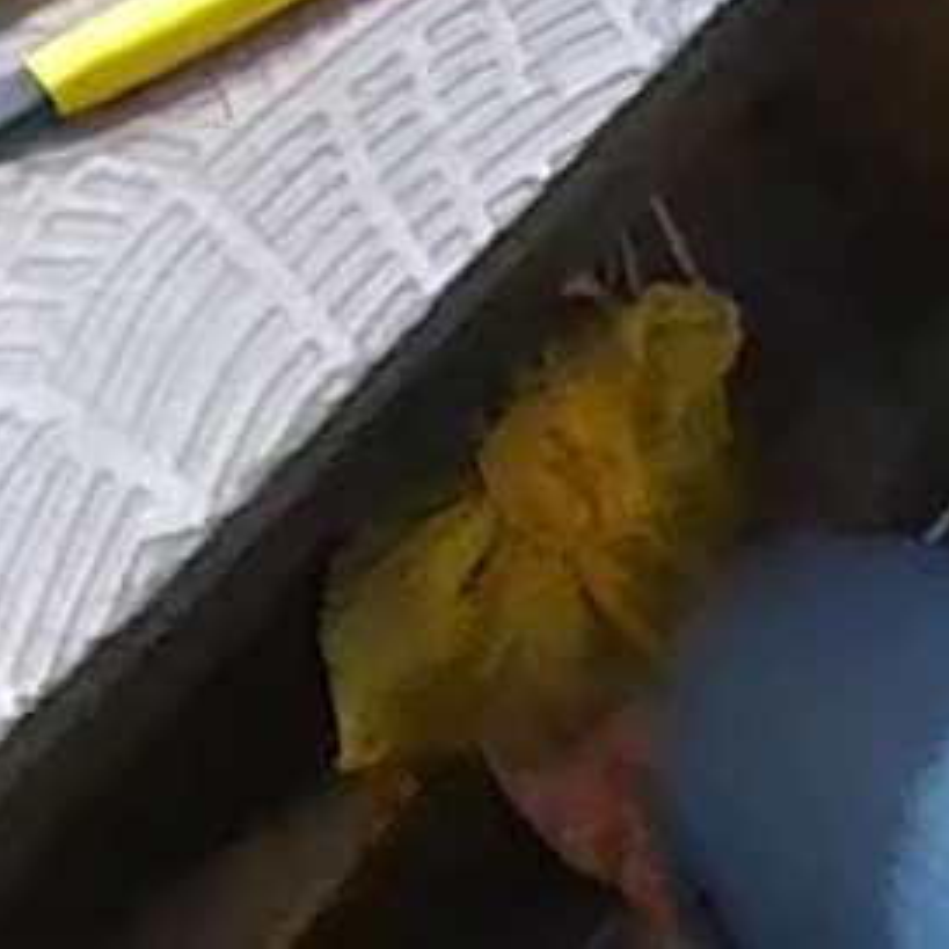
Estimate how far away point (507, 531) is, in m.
1.04
